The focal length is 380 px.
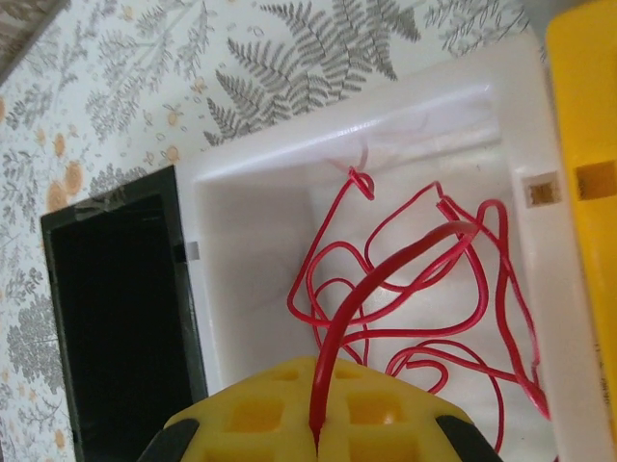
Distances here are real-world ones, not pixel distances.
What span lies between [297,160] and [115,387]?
183 mm

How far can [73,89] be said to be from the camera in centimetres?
32.8

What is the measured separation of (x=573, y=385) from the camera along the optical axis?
3.13 inches

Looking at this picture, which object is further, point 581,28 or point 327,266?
point 327,266

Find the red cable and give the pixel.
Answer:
(359, 289)

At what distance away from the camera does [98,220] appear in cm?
19.3

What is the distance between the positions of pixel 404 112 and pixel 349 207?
0.310 feet

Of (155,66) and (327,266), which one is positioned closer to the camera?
(327,266)

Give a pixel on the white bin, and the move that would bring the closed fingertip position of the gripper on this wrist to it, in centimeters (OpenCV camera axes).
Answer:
(251, 250), offset (-2.6, -2.7, 6.4)

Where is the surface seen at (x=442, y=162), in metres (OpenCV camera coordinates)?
(0.057, -0.029, 0.161)

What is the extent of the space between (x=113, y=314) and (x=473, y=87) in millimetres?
223

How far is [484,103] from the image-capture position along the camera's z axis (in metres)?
0.088

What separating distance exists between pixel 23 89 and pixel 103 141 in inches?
6.26

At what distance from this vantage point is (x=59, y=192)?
0.355 metres

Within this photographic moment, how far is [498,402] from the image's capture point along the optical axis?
0.157 meters

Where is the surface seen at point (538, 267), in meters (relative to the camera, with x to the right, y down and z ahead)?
(0.050, 0.008, 0.081)

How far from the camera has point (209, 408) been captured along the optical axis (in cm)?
6.7

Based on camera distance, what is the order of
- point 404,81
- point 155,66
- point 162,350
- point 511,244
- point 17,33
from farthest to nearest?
point 17,33
point 155,66
point 162,350
point 511,244
point 404,81

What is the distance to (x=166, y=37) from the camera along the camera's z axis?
25.8 cm
